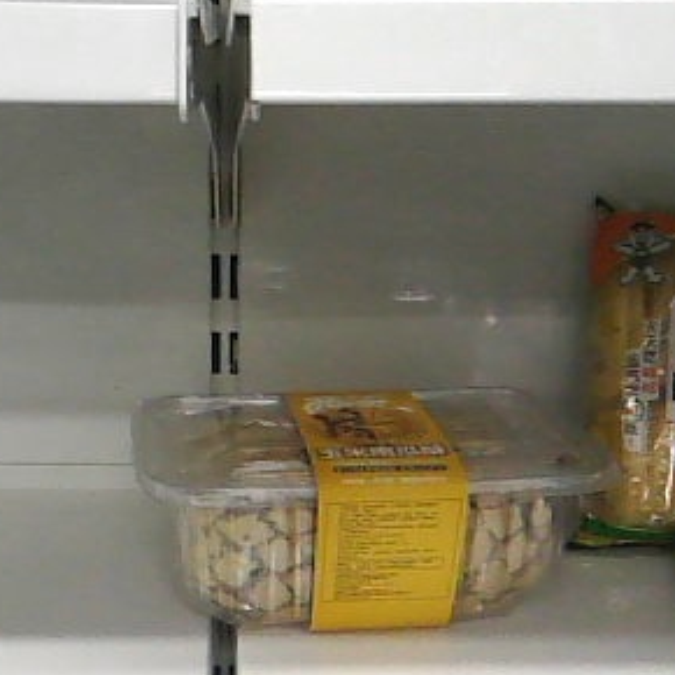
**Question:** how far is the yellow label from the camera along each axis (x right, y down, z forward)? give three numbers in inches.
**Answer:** [2.5, -0.6, 21.5]

